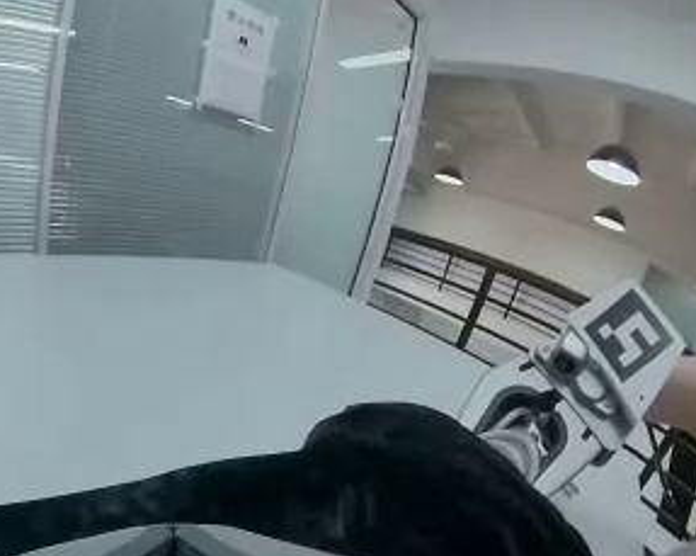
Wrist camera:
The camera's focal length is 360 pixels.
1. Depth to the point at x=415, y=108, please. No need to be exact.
234 centimetres
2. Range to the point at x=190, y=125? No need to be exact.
123 centimetres
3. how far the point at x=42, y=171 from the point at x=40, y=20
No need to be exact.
47 centimetres
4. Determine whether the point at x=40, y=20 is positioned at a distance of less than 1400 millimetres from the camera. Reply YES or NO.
YES
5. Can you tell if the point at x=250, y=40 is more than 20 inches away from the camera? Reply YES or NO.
YES
